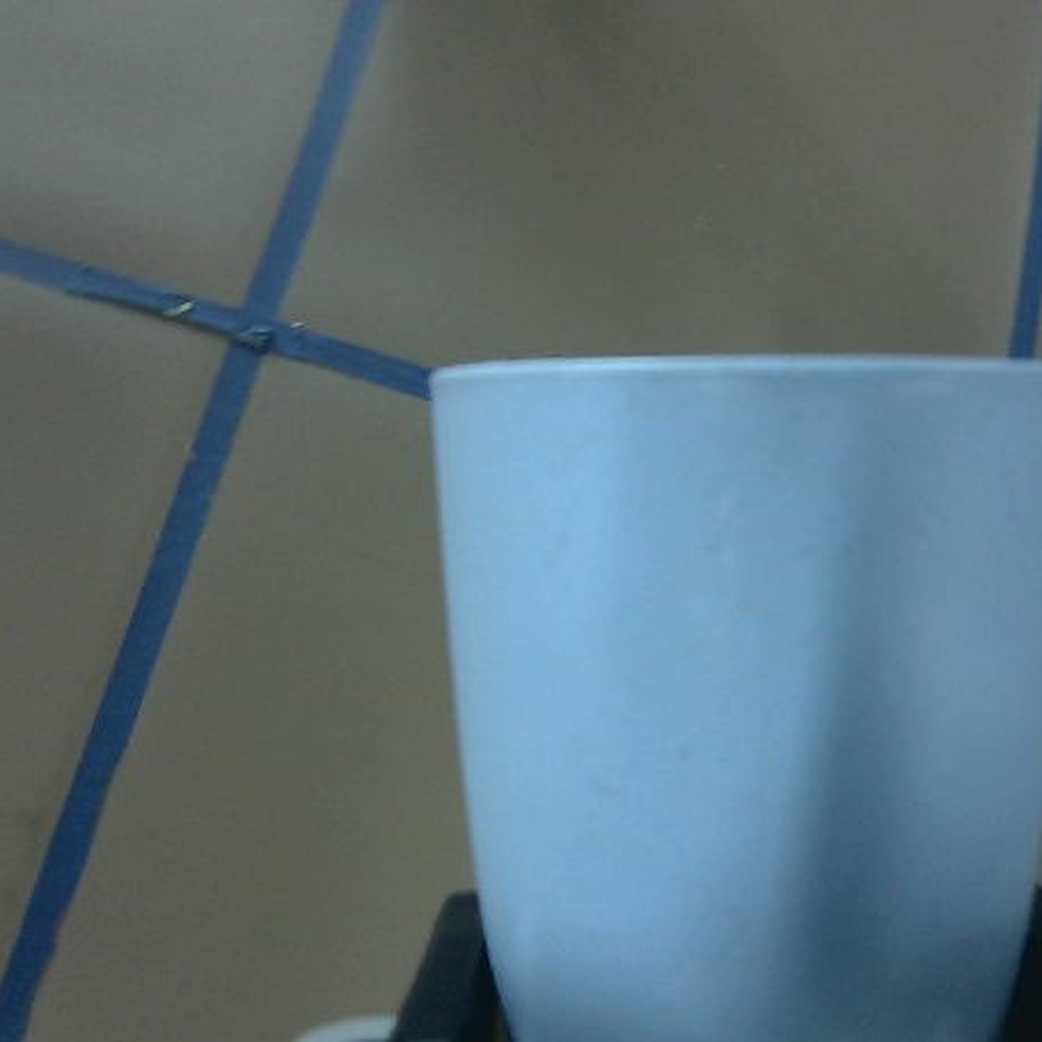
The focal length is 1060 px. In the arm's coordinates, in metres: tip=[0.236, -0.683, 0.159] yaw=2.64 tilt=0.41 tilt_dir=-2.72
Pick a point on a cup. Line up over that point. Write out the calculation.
Cup: pixel (761, 585)
Where the gripper would land: (741, 935)
Error right in the picture ≈ -0.018 m
Error up in the picture ≈ 0.041 m
Picture right, in the arm's axes = (cos(yaw), sin(yaw)) = (cos(2.64), sin(2.64)) = (-0.877, 0.481)
Picture up, in the arm's axes = (-sin(yaw), cos(yaw)) = (-0.481, -0.877)
Move = error right * picture right + error up * picture up = -0.018 * (-0.877, 0.481) + 0.041 * (-0.481, -0.877) = (-0.004, -0.045) m
New position = tip + move = (0.236, -0.683) + (-0.004, -0.045) = (0.232, -0.728) m
Length of the move = sqrt((-0.004)^2 + (-0.045)^2) = 0.045 m
Lined up to begin with (within 0.02 m)? 0.045 >= 0.02, so no
